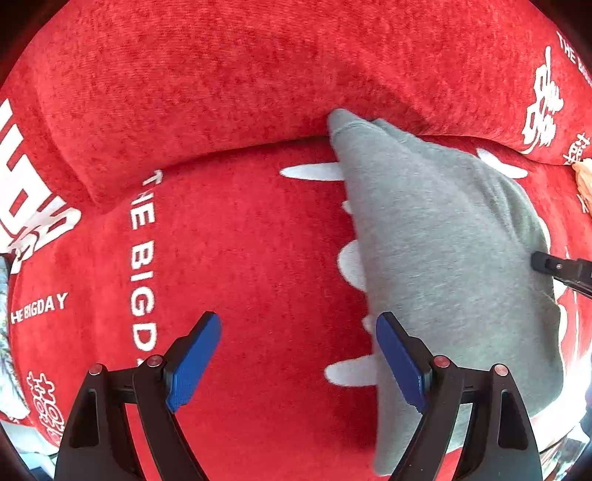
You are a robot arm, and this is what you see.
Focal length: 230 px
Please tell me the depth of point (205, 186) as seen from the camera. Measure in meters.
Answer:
~0.222m
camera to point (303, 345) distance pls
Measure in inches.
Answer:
~6.5in
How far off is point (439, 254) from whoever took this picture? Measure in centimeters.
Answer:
~12.3cm
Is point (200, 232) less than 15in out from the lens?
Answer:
yes
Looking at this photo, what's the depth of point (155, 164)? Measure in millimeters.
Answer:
~202mm
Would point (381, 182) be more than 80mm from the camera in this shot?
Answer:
yes
